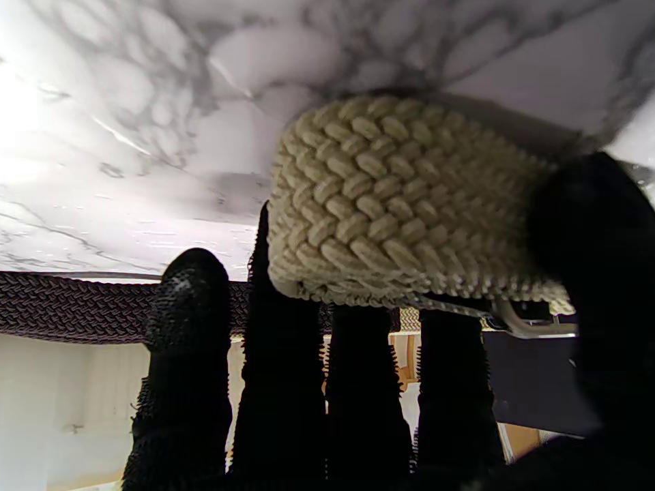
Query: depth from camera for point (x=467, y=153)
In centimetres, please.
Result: 6.9cm
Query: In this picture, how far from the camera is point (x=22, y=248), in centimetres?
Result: 16.1cm
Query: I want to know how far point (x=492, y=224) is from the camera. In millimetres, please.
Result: 71mm
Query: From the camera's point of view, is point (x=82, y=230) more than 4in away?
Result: Yes
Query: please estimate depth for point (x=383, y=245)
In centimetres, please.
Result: 6.5cm
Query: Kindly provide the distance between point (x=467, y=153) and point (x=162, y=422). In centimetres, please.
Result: 9.8cm
